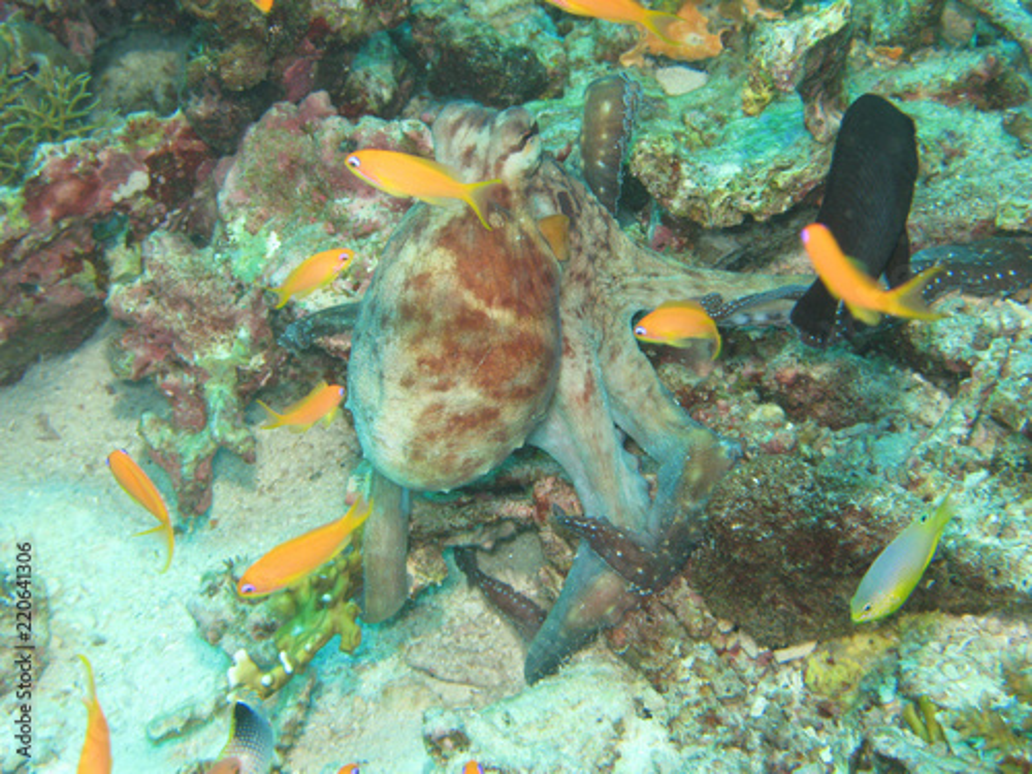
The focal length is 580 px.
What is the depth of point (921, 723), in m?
2.63
